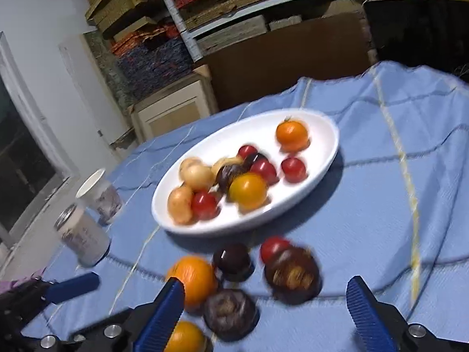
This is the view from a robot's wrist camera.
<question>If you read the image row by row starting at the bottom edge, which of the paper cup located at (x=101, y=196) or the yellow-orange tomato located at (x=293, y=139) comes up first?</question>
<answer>The paper cup.</answer>
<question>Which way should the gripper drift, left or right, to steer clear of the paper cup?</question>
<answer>Right.</answer>
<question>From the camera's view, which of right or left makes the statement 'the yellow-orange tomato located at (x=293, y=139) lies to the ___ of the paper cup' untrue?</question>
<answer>Left.</answer>
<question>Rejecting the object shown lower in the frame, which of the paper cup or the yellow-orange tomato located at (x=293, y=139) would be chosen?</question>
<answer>The yellow-orange tomato.</answer>
